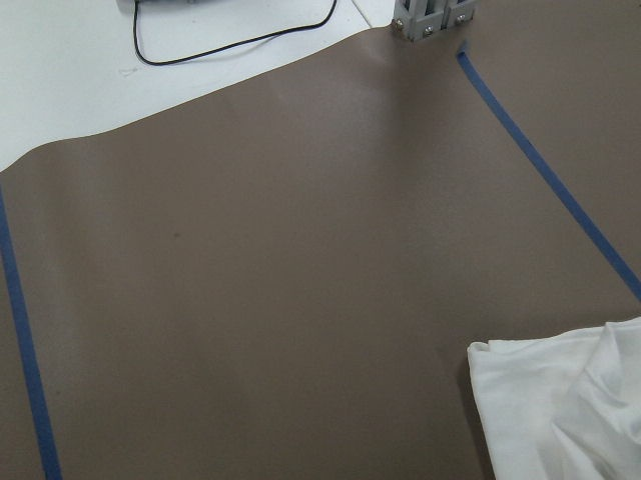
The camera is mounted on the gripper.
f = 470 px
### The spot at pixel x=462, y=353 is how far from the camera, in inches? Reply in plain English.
The camera is separated from the spot at pixel x=462, y=353 by 12.1 inches.

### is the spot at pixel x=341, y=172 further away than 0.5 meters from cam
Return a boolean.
False

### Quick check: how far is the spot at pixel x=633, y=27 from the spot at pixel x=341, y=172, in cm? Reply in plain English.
The spot at pixel x=633, y=27 and the spot at pixel x=341, y=172 are 30.4 centimeters apart.

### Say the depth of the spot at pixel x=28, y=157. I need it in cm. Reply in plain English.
The spot at pixel x=28, y=157 has a depth from the camera of 37.5 centimeters.

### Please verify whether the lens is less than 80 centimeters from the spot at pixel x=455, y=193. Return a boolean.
True

